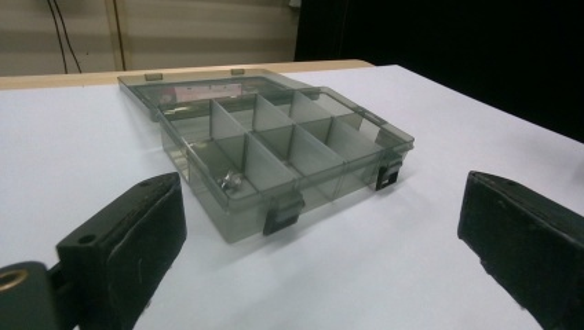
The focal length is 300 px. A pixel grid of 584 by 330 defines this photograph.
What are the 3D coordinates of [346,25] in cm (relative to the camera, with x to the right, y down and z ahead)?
(23.0, -59.5, 126.6)

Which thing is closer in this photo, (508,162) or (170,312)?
(170,312)

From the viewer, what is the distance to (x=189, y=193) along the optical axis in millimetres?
226

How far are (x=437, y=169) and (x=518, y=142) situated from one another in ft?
0.686

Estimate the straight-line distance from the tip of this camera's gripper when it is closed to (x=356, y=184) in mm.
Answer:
148

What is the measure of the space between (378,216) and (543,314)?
180mm

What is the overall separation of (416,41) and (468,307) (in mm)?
1017

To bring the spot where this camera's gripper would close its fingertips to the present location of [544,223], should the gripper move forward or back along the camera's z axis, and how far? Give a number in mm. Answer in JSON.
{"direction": "back", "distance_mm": 48}

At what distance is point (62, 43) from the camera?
1117 millimetres

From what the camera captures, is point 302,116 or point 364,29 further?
point 364,29

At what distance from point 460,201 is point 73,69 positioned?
1.435 meters

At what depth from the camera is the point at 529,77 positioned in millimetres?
764

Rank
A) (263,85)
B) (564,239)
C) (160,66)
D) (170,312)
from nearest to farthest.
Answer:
(564,239), (170,312), (263,85), (160,66)

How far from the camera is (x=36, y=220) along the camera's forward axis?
18.5 cm

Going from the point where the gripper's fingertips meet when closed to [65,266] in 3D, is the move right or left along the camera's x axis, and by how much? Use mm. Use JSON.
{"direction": "left", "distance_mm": 51}

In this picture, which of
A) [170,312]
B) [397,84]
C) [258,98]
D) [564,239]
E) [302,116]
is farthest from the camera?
[397,84]

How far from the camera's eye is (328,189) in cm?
22.9

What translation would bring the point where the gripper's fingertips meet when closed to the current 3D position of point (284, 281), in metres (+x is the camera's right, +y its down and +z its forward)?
(-0.014, 0.063, 0.068)

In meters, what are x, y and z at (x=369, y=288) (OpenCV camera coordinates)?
(0.049, 0.078, 0.189)

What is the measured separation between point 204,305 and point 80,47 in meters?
1.384

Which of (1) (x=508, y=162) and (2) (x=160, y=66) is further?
(2) (x=160, y=66)

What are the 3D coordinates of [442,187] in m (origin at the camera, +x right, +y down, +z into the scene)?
(0.151, 0.023, 0.299)

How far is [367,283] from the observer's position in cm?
19.1

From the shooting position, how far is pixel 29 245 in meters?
0.171

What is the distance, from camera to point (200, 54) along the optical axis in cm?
151.1

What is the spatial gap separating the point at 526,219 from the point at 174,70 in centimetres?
48.3

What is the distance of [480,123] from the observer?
1.536 feet
